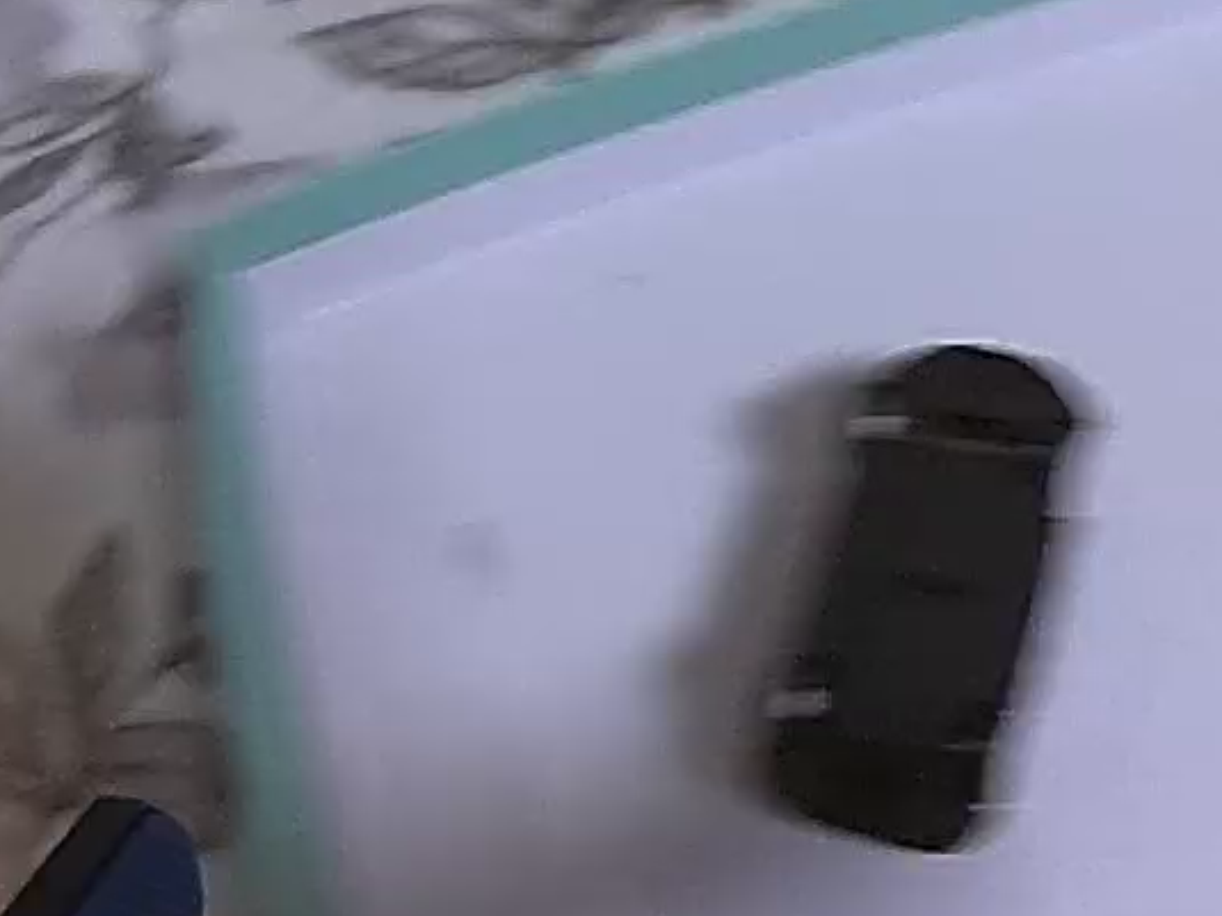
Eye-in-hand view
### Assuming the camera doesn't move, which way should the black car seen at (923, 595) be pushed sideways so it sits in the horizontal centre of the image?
left

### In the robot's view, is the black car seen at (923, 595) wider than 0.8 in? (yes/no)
yes

